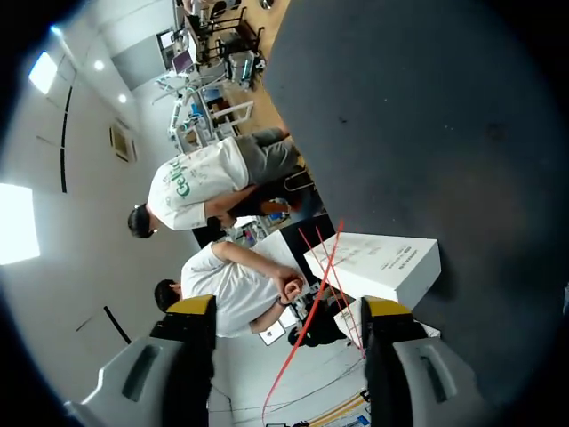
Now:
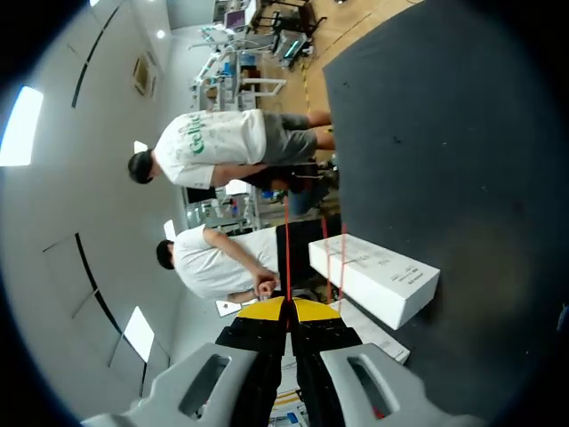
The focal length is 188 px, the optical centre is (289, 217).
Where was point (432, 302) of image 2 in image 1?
[442, 275]
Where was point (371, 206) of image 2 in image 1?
[348, 197]
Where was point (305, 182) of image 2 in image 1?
[302, 194]
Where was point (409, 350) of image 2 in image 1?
[438, 330]
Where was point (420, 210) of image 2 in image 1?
[392, 182]
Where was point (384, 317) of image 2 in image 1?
hidden
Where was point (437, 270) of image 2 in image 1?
[434, 241]
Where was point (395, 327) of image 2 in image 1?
hidden
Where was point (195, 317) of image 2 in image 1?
[243, 351]
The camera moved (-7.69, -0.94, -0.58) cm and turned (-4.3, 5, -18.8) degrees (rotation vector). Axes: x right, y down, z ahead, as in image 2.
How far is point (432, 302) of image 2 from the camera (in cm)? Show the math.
Match in image 1: (442, 275)
Lens distortion: too large to triangulate
Estimated depth: about 23.8 cm
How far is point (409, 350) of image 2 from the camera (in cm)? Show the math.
Match in image 1: (438, 330)
Lens distortion: too large to triangulate
Estimated depth: about 27.4 cm
